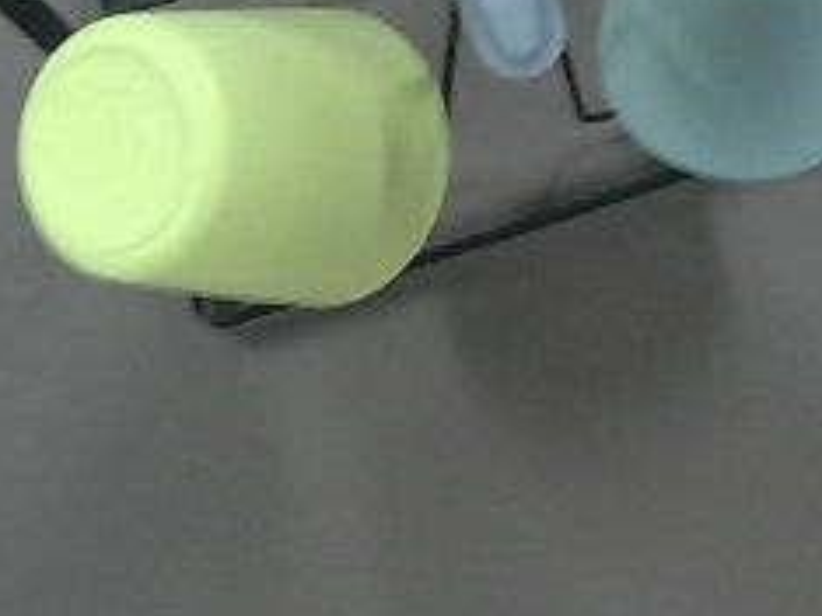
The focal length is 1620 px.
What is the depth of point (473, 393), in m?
0.498
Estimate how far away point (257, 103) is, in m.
0.354
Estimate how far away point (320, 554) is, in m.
0.489
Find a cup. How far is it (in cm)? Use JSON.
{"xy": [215, 152], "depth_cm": 34.7}
